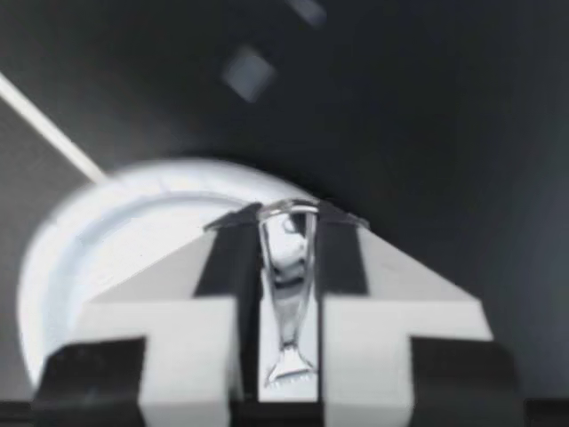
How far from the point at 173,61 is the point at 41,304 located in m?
0.175

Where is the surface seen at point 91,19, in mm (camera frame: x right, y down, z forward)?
(-108, -115, 322)

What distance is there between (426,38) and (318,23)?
5.4 cm

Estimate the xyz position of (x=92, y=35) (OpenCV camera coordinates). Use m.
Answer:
(-0.108, -0.107, 0.323)

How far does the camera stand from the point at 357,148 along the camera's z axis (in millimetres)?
298

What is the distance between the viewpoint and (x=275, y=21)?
294 mm

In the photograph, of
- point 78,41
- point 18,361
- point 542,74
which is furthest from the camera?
point 18,361

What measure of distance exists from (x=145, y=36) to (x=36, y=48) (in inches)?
2.83

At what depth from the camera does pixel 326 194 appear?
0.308 m

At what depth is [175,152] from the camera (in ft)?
1.069

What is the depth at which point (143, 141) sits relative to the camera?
33.0 centimetres

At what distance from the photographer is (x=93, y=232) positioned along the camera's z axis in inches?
13.51

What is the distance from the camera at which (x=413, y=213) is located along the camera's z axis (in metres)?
0.298

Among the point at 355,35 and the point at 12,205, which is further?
the point at 12,205

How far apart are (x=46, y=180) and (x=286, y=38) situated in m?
0.176

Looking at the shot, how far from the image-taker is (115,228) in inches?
13.42

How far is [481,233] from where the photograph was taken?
11.47 inches

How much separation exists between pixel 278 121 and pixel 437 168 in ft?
0.286

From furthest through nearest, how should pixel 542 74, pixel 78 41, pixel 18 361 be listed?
pixel 18 361, pixel 78 41, pixel 542 74

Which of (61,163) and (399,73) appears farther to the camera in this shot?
(61,163)

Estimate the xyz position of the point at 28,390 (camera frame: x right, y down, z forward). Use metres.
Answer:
(-0.181, 0.121, 0.405)
